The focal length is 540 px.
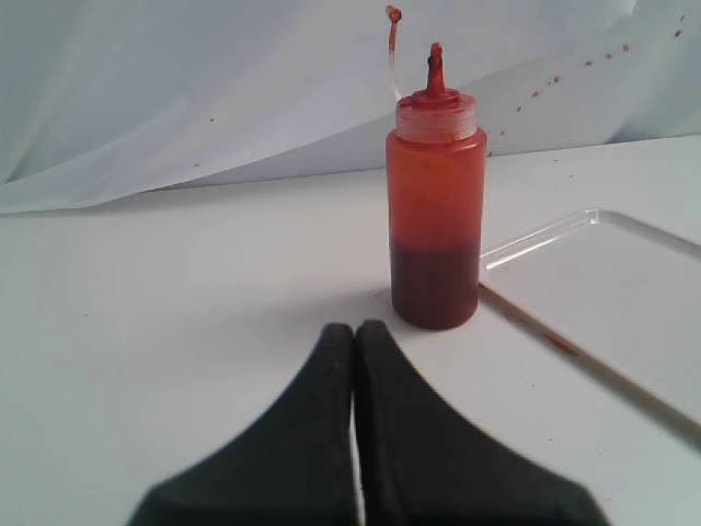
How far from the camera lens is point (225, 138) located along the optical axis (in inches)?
24.27

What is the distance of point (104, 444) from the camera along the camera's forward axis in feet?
1.122

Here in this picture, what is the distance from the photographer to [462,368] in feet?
1.245

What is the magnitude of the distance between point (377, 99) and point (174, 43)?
8.77 inches

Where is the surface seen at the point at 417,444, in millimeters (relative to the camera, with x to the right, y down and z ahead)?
(9, 27, 72)

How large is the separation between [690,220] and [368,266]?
12.76 inches

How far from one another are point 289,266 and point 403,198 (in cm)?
17.6

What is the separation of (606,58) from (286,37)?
15.35 inches

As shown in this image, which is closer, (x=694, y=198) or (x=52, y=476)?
(x=52, y=476)

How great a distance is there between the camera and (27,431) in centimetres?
35.5

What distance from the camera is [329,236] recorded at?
0.559 metres

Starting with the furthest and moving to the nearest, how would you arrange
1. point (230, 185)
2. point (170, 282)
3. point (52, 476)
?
1. point (230, 185)
2. point (170, 282)
3. point (52, 476)

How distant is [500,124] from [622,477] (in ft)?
1.580

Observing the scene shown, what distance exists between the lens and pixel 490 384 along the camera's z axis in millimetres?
365

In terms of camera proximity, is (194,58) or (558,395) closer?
(558,395)

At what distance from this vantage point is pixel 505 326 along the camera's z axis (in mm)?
418

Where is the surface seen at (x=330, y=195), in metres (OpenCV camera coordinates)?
(-0.022, -0.052, 0.643)

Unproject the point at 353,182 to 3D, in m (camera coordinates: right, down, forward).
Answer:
(0.006, -0.071, 0.674)

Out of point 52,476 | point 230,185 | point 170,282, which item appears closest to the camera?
point 52,476

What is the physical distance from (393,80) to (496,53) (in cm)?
12.1

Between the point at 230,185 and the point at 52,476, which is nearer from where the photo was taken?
the point at 52,476

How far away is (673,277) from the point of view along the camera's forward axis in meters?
0.458

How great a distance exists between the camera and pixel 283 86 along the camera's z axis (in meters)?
0.591
